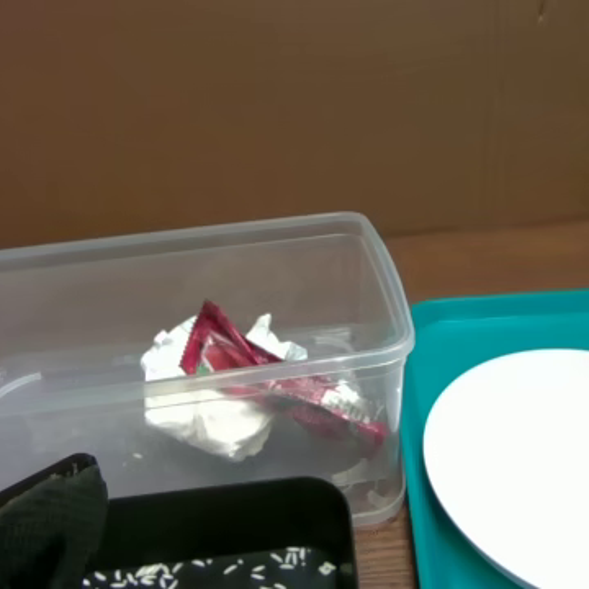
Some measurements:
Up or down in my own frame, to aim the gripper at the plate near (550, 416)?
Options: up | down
down
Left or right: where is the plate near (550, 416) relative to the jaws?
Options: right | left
right
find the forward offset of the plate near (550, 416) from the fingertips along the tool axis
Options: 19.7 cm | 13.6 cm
19.7 cm
